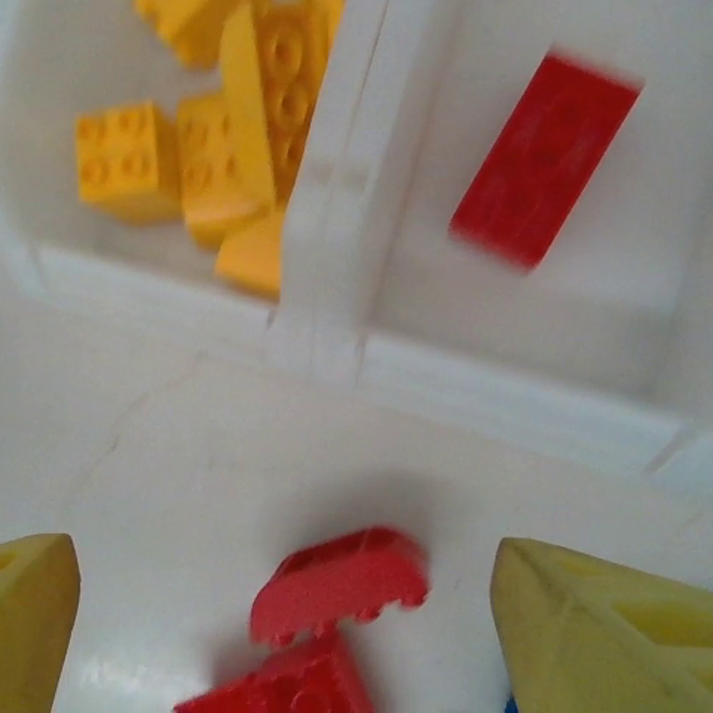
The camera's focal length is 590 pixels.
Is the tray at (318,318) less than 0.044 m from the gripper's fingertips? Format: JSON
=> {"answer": false}
